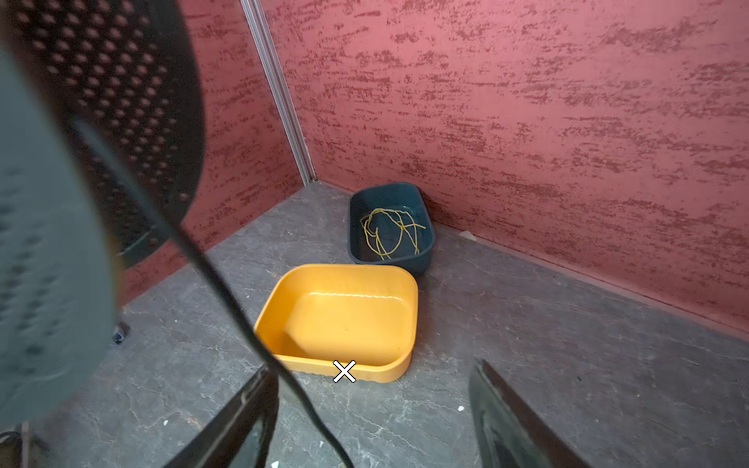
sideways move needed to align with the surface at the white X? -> left 31 mm
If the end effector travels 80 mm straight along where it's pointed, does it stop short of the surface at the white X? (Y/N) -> Y
